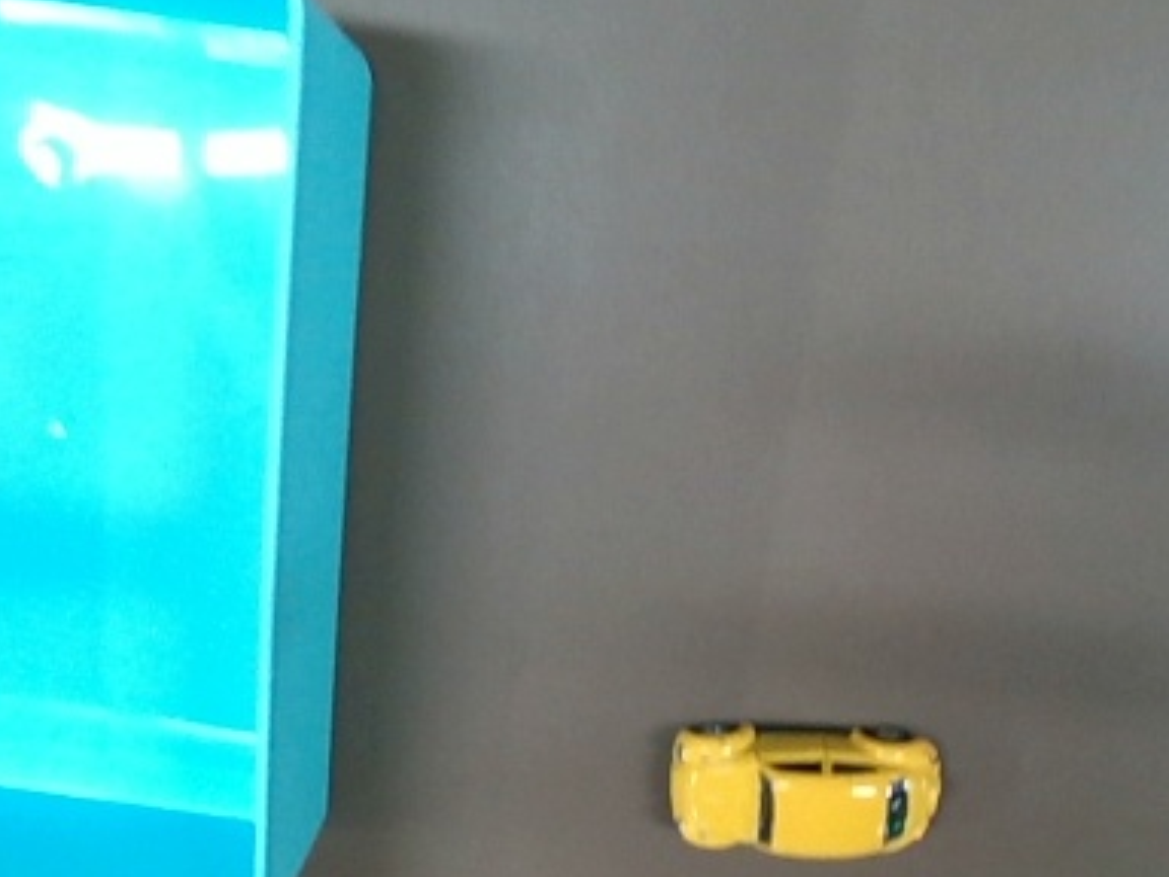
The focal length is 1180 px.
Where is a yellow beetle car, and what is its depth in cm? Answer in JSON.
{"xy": [799, 793], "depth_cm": 44.3}
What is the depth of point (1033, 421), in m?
0.44
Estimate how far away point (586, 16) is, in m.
0.40
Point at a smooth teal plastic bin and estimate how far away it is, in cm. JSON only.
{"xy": [41, 147], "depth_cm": 41.2}
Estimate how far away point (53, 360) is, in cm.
43.4
